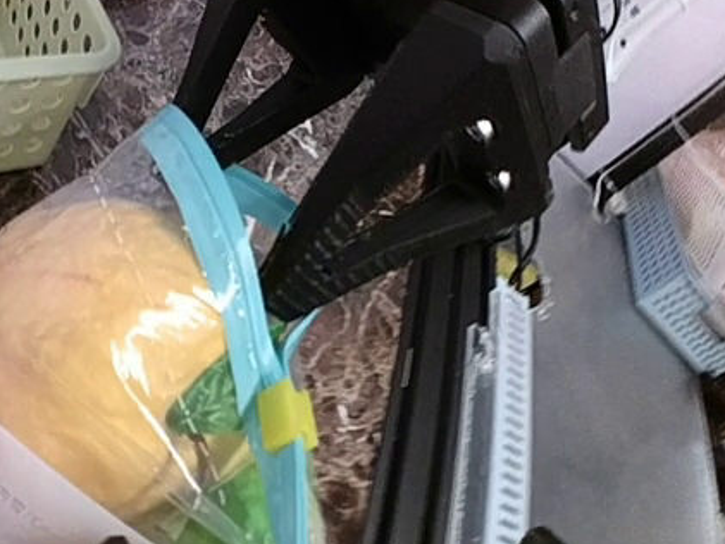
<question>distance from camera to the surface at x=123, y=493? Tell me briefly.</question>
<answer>The z-distance from the camera to the surface at x=123, y=493 is 0.098 m.</answer>
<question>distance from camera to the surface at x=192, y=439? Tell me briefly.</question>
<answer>The z-distance from the camera to the surface at x=192, y=439 is 0.109 m.</answer>
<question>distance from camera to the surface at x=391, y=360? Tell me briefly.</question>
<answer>The z-distance from the camera to the surface at x=391, y=360 is 0.350 m.</answer>
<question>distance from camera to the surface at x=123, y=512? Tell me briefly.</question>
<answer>The z-distance from the camera to the surface at x=123, y=512 is 0.098 m.</answer>
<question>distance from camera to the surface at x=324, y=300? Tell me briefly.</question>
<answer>The z-distance from the camera to the surface at x=324, y=300 is 0.143 m.</answer>
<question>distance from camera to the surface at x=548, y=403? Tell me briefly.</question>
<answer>The z-distance from the camera to the surface at x=548, y=403 is 0.435 m.</answer>
